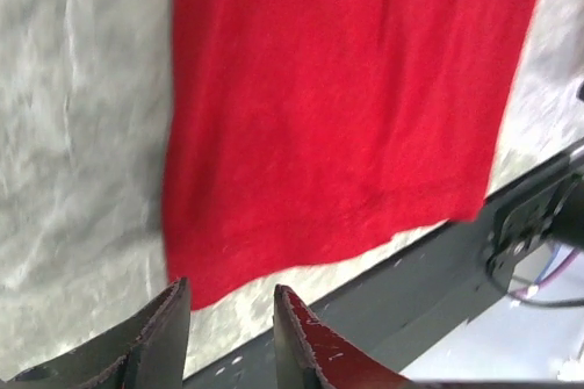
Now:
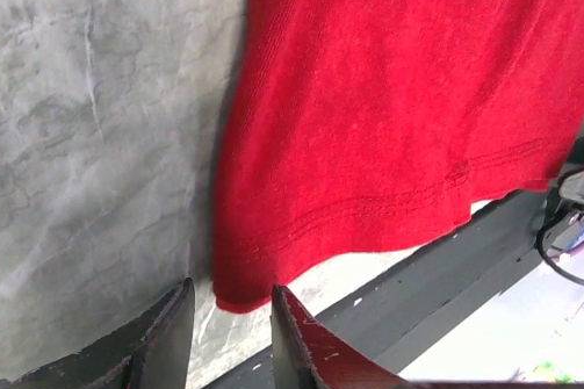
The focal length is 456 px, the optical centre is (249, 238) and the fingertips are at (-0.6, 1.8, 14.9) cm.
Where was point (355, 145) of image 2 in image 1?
[273, 180]
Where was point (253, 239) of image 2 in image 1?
[197, 253]
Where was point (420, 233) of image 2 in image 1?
[341, 251]
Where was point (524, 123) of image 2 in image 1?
[434, 164]
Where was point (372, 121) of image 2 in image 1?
[280, 163]
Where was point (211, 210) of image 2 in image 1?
[162, 228]
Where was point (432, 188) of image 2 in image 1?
[347, 214]
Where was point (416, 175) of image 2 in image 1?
[330, 204]
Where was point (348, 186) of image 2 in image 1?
[273, 212]
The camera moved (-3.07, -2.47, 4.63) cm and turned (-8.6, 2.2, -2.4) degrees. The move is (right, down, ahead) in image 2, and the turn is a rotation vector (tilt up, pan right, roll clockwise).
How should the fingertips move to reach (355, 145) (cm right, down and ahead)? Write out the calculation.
Match in image 1: (273, 180)
Lens distortion: small
Corrected for the turn = (273, 180) rotated by (8.6, -2.2, 2.4) degrees = (260, 109)
Parallax in x = 260 - 355 = -95 px
Pixels from centre = 260 - 249 = 11 px
Depth = (focal length * move right - pixels from centre * move ahead) / parallax = (456 * (-3.07) - 11 * 4.63) / (-95) = (-1399.92 - 50.93) / (-95) = -1450.85 / (-95) = 15.3 cm
Right of the camera = (x - centre x) * depth / focal length = (355 - 249) * 15.3 / 456 = 3.6 cm
Down from the camera = (y - centre y) * depth / focal length = (145 - 238) * 15.3 / 456 = -3.1 cm
From the fingertips = (right, down, depth) - fingertips = (3.6, -3.1, 15.3) - (-0.6, 1.8, 14.9) = (4.2, -4.9, 0.4) cm
Would the fingertips close on that exact spot? no
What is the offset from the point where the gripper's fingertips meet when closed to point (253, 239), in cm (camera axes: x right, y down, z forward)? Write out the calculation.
Match in image 1: (197, 253)
Lens distortion: small
Corrected for the turn = (197, 253) rotated by (8.6, -2.2, 2.4) degrees = (180, 182)
Parallax in x = 180 - 253 = -73 px
Pixels from centre = 180 - 249 = -69 px
Depth = (focal length * move right - pixels from centre * move ahead) / parallax = (456 * (-3.07) - (-69) * 4.63) / (-73) = (-1399.92 - (-319.47)) / (-73) = -1080.45 / (-73) = 14.8 cm
Right of the camera = (x - centre x) * depth / focal length = (253 - 249) * 14.8 / 456 = 0.1 cm
Down from the camera = (y - centre y) * depth / focal length = (239 - 238) * 14.8 / 456 = 0.0 cm
From the fingertips = (right, down, depth) - fingertips = (0.1, 0.0, 14.8) - (-0.6, 1.8, 14.9) = (0.7, -1.8, -0.1) cm
Would the fingertips close on that exact spot? maybe
